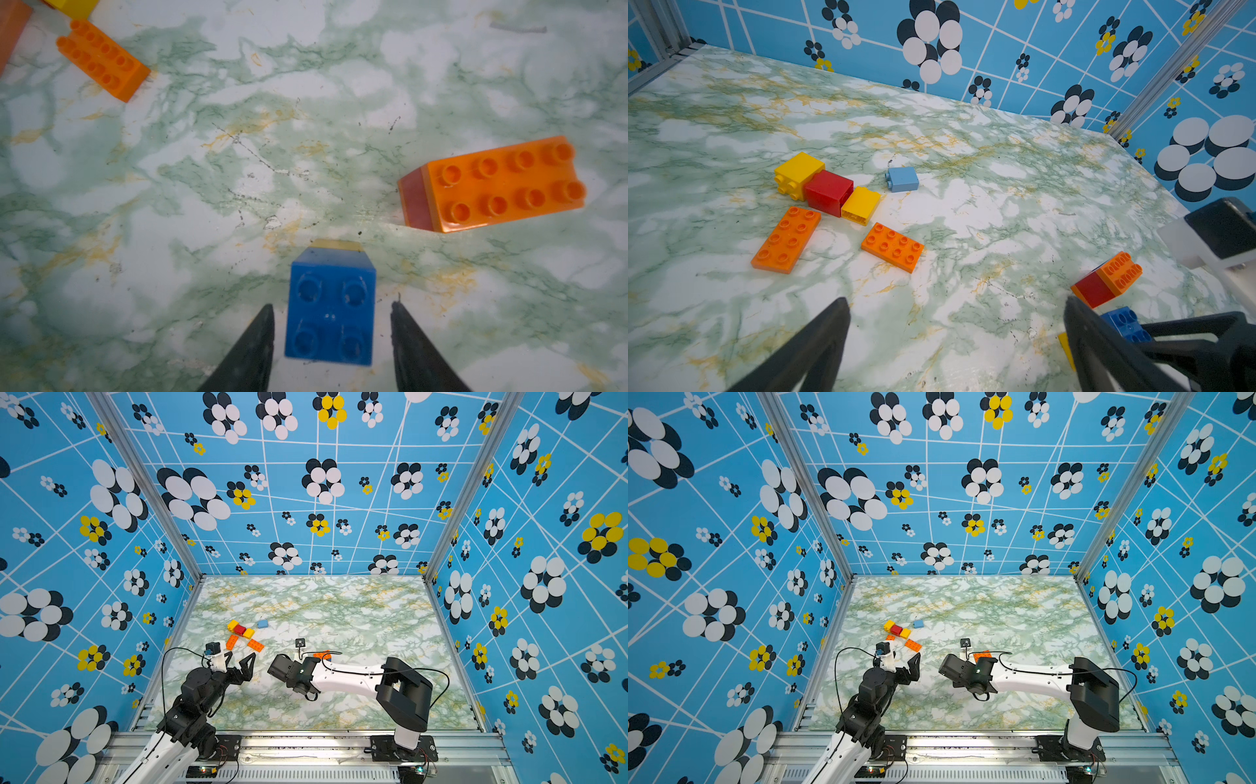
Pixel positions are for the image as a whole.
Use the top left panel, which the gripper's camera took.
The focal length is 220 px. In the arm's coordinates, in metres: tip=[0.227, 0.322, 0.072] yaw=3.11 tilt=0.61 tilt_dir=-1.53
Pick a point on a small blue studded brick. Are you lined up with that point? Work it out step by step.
Small blue studded brick: at (330, 298)
Where the gripper would land if lowered vertically: (338, 318)
Error right in the image ≈ -0.002 m
Error up in the image ≈ 0.012 m
Image right, in the arm's axes = (cos(yaw), sin(yaw)) = (cos(3.11), sin(3.11)) = (-1.000, 0.032)
Image up, in the arm's axes = (-sin(yaw), cos(yaw)) = (-0.032, -1.000)
Move = error right · image right + error up · image up = -0.002 · (-1.000, 0.032) + 0.012 · (-0.032, -1.000) = (0.002, -0.012) m
Target = tip + move = (0.227, 0.322) + (0.002, -0.012) = (0.229, 0.310) m
Length of the move = √(0.002² + (-0.012)²) = 0.012 m
Lined up (within 0.02 m)? 0.012 < 0.02, so yes
